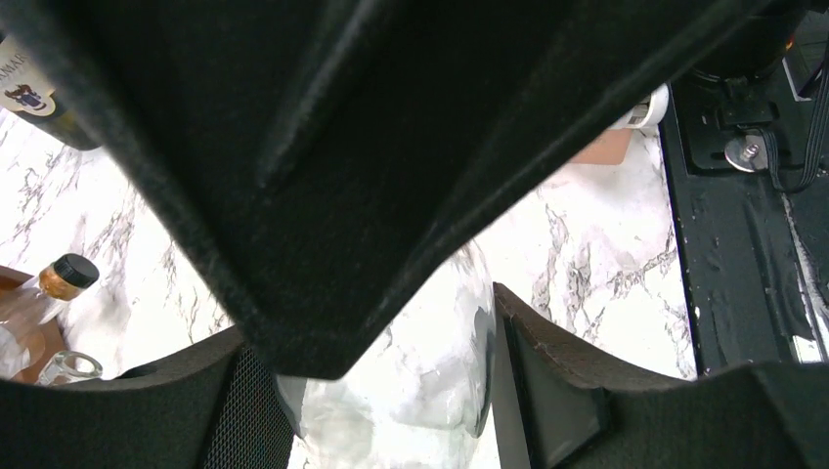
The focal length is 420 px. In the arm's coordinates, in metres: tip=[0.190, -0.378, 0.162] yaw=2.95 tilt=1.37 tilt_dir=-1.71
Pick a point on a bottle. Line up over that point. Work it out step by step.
Bottle: pixel (29, 100)
Where the gripper would land: (461, 370)
Gap right in the picture: about -0.373 m
Gap up in the picture: about 0.243 m
Picture right, in the arm's axes = (cos(yaw), sin(yaw)) = (cos(2.95), sin(2.95)) = (-0.982, 0.190)
Picture up, in the arm's axes = (-sin(yaw), cos(yaw)) = (-0.190, -0.982)
Move = gap right * picture right + gap up * picture up = -0.373 * (-0.982, 0.190) + 0.243 * (-0.190, -0.982) = (0.320, -0.309) m
Goal = tip + move = (0.190, -0.378) + (0.320, -0.309) = (0.510, -0.687) m
Distance to move = sqrt(0.320^2 + (-0.309)^2) = 0.445 m
Lined up to begin with (within 0.02 m)? 0.445 >= 0.02, so no
